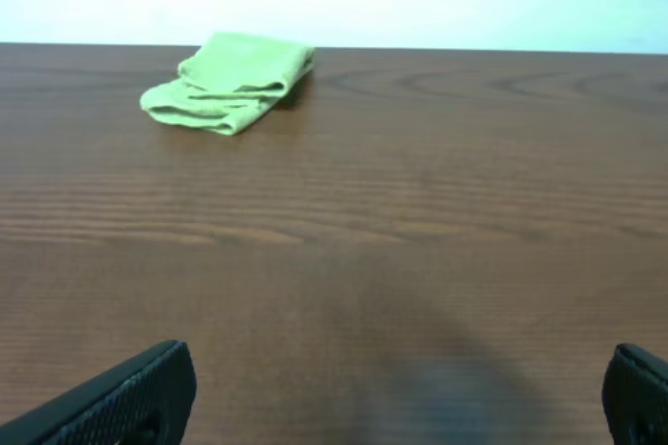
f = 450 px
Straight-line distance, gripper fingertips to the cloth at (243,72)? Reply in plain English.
Measured from the fingertips, the cloth at (243,72) is 0.424 m away.
